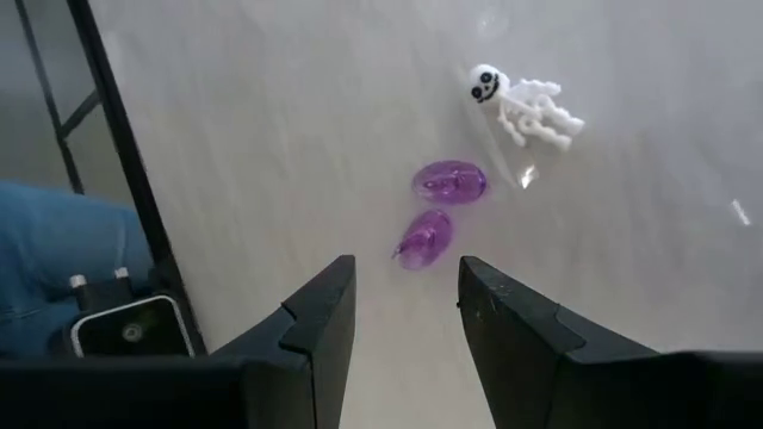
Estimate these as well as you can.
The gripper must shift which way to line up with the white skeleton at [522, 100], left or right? right
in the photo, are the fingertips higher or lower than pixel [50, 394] higher
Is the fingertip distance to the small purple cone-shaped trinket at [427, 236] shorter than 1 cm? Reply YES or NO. NO
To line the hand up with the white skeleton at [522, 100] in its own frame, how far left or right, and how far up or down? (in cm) right by 2.9 cm / up by 4.7 cm
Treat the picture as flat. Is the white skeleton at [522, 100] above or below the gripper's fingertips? above
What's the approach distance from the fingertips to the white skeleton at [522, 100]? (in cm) approx. 1.7 cm
